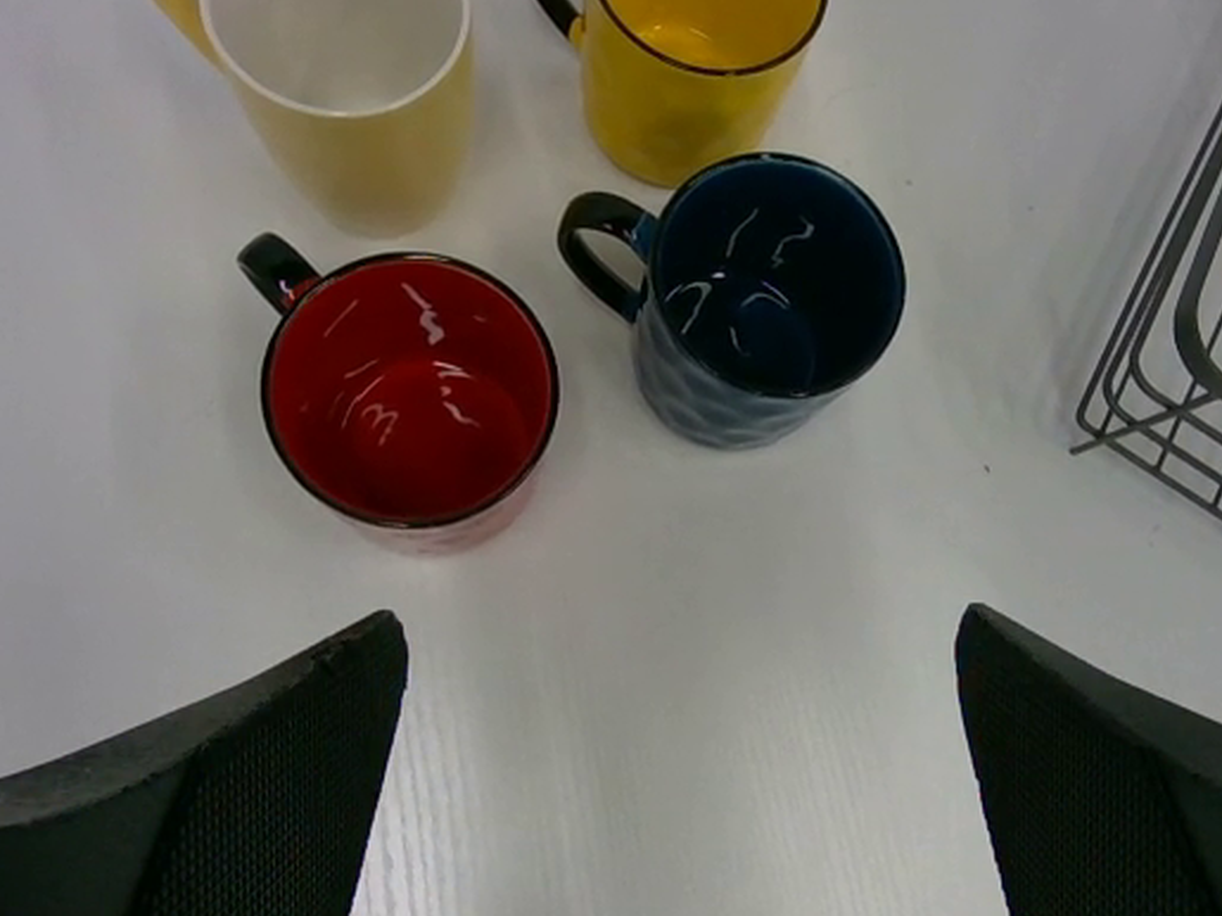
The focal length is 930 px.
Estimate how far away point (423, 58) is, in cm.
34.1
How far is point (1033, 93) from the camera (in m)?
0.445
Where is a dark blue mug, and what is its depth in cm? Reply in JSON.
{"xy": [767, 304], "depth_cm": 38.3}
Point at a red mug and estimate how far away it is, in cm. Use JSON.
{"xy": [409, 366], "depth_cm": 35.6}
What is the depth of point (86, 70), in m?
0.371
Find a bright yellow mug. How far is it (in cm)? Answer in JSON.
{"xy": [694, 34], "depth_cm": 40.2}
